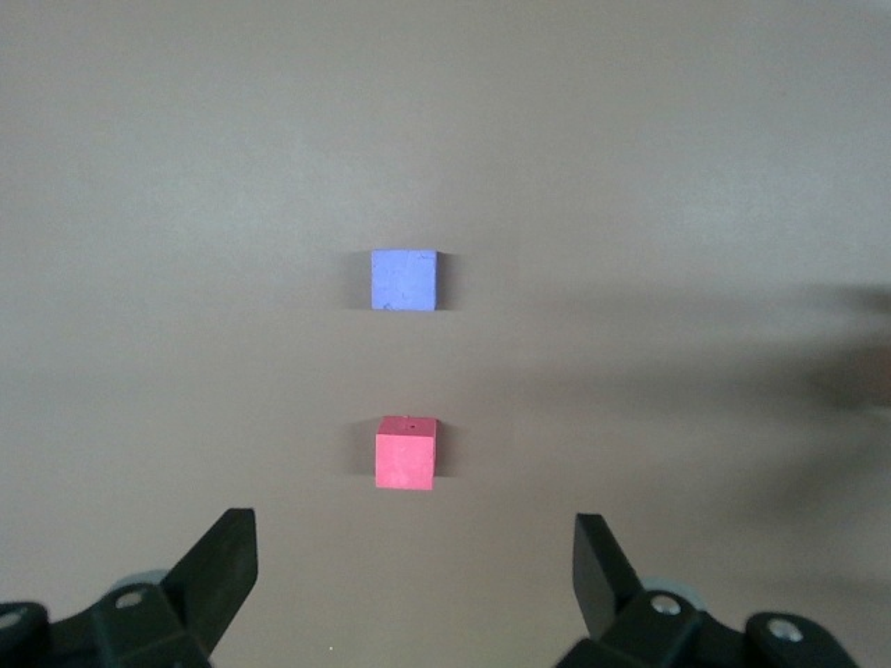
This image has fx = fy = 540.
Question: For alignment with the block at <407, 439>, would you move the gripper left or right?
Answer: The answer is left.

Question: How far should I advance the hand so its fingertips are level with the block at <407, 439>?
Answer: About 38.8 cm.

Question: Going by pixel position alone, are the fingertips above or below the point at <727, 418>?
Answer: In the shot, the fingertips are below the point at <727, 418>.

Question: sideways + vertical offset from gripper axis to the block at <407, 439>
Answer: It's 3.4 cm left and 7.4 cm down in the gripper's frame.

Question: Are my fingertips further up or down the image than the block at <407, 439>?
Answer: In the image, the fingertips appear further down.

